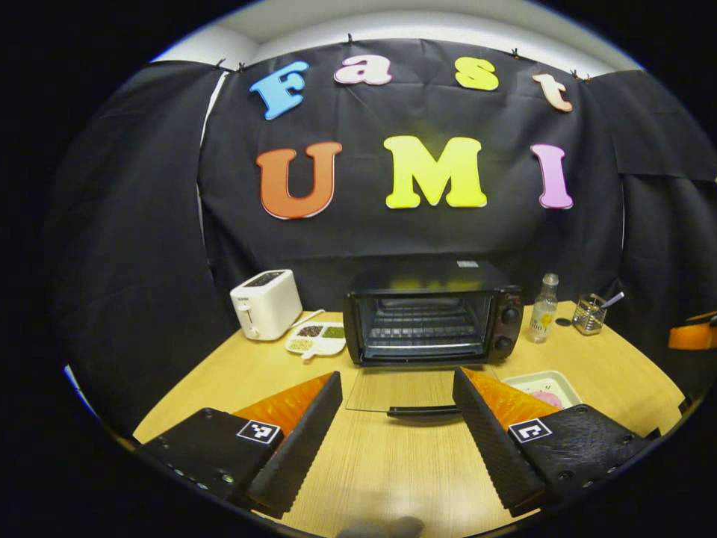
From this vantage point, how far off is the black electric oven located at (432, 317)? About 50.3 cm.
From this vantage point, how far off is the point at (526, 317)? About 51.3 cm.
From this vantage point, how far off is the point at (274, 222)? About 73.2 cm.
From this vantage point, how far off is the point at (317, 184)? About 69.8 cm.
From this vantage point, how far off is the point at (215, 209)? About 71.9 cm.
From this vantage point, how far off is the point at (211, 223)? About 73.0 cm.
